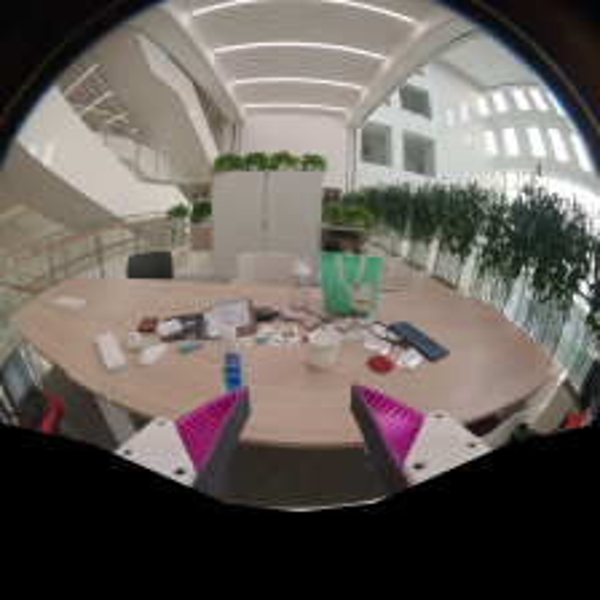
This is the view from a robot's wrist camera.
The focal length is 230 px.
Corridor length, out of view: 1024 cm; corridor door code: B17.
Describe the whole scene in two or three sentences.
A wide fisheye view shows a light wooden table holding a green bag, a white cup, bottles, cables and other small items. Behind it are a pale cabinet topped with green plants and a curved white staircase, with a row of tall leafy plants on the right. Two gripper fingers with magenta inner surfaces reach in from the bottom.
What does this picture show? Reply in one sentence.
A gripper with two magenta-lined fingers faces a wooden table scattered with small items in a bright indoor space.
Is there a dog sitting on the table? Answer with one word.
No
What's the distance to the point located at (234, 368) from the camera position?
49 cm
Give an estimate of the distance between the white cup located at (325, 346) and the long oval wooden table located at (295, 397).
16 cm
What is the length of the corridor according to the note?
The corridor is 1024 cm long.
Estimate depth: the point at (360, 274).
98 cm
